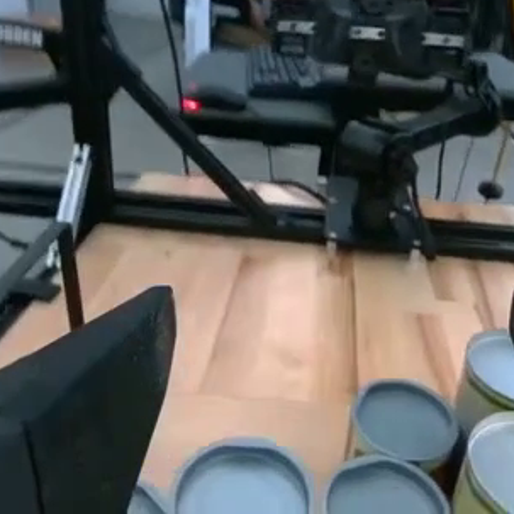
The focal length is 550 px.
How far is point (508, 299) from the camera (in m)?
0.630
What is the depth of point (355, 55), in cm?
52.3
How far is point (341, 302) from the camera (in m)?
0.601
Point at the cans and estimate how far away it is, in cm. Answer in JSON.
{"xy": [406, 421], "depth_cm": 32.8}
